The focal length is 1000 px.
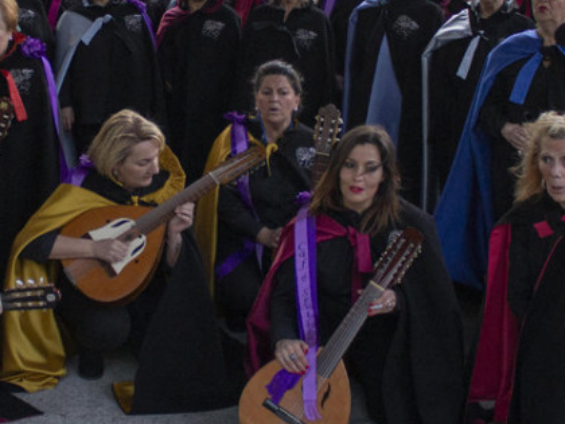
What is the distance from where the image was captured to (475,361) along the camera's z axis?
4284 mm

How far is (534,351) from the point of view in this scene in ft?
12.3

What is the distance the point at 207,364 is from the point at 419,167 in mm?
2591

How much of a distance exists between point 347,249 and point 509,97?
1.50 m

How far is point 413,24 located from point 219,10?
1.31 m

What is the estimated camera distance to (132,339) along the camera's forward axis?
16.7 ft

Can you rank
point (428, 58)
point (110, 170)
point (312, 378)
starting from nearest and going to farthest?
point (312, 378) < point (110, 170) < point (428, 58)

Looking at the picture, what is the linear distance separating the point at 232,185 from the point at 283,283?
95cm

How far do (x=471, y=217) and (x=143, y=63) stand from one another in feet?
7.69

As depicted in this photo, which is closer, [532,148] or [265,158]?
[532,148]

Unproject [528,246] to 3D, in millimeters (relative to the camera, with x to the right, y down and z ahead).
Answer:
(959, 137, 4031)

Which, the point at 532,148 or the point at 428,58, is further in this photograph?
the point at 428,58

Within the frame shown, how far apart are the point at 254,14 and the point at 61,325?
2668 millimetres

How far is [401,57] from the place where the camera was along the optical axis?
6492 millimetres

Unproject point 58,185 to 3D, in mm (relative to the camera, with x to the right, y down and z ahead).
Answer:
(-1187, -142, 5195)

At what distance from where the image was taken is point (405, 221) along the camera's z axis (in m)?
4.31

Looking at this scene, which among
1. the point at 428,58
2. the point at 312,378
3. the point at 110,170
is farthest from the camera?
the point at 428,58

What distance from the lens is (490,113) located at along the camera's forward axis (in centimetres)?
537

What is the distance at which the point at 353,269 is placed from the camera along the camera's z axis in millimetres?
4345

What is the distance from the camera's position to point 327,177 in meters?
4.29

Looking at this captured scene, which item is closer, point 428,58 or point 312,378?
point 312,378

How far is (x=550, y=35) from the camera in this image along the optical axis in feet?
17.1

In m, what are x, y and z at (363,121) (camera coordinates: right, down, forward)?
(0.54, -0.60, 6.69)
